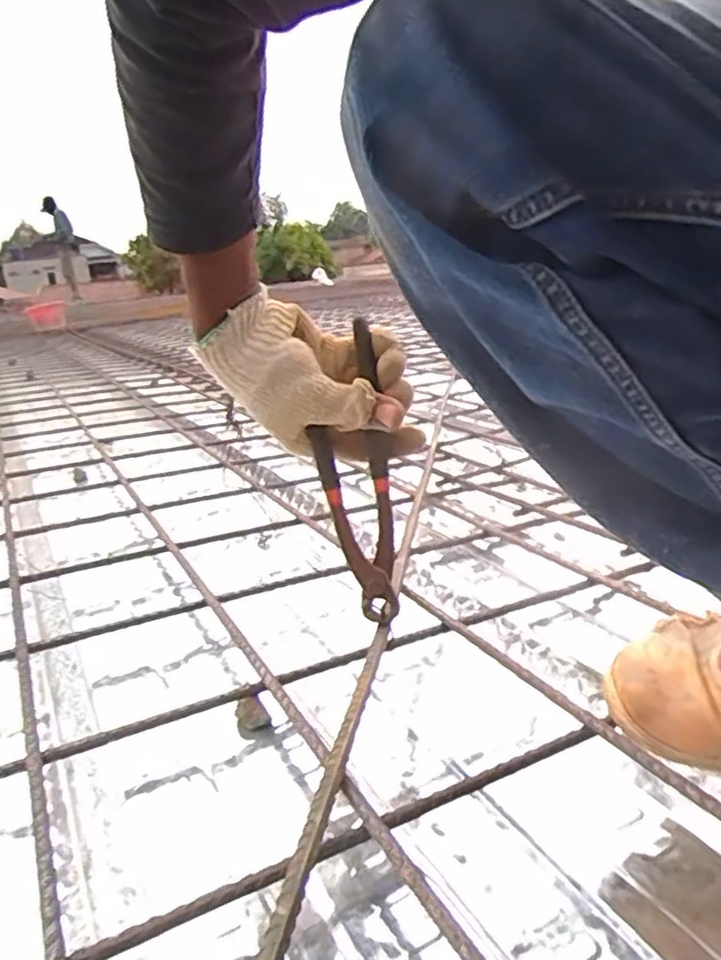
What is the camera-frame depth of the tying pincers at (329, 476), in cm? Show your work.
Edge pixels: (354, 319), (389, 622)
Physical span across the view ≈ 22.0 cm
Span in pixels = sqrt((389 - 354)^2 + (622 - 319)^2) = 305 px
Focal length ≈ 710 px
Distance from the camera = focal length * physical span / span in pixels = 710 * 22.0 / 305 = 51.2 cm
